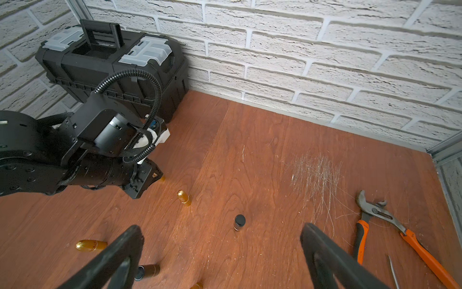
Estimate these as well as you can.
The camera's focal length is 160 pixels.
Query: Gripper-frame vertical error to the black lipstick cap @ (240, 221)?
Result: down 6.7 inches
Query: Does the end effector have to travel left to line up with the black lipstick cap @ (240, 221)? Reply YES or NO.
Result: NO
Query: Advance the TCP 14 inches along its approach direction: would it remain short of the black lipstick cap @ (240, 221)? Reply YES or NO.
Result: NO
